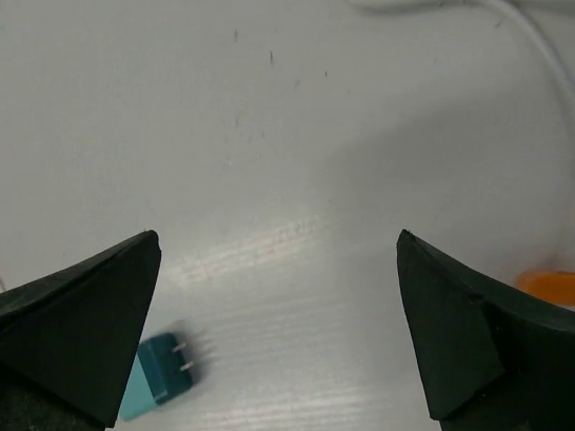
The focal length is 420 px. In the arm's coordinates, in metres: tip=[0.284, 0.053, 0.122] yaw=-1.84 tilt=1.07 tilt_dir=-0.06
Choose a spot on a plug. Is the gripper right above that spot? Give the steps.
Plug: pixel (159, 377)
Spot straight below the gripper: (349, 249)
Error right in the picture ≈ -0.117 m
Error up in the picture ≈ -0.081 m
Picture right, in the arm's axes = (cos(yaw), sin(yaw)) = (cos(-1.84), sin(-1.84)) = (-0.266, -0.964)
Picture up, in the arm's axes = (-sin(yaw), cos(yaw)) = (0.964, -0.266)
Move = error right × picture right + error up × picture up = -0.117 × (-0.266, -0.964) + (-0.081) × (0.964, -0.266) = (-0.047, 0.134) m
Goal = tip + move = (0.284, 0.053) + (-0.047, 0.134) = (0.237, 0.187) m
Distance to move = √((-0.047)² + 0.134²) = 0.142 m
Lined up (within 0.02 m)? 0.142 ≥ 0.02, so no
